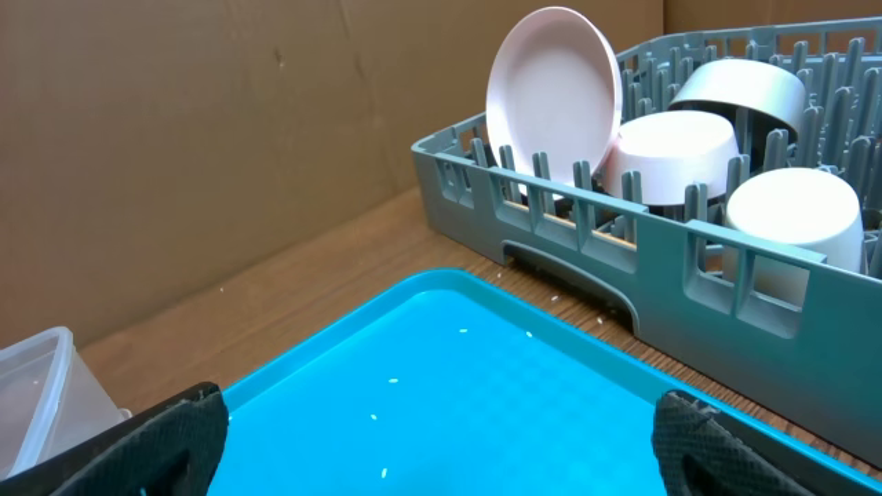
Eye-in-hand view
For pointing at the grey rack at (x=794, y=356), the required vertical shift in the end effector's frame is down.
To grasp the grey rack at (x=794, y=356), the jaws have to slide right.
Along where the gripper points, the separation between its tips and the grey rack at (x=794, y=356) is 5 inches.
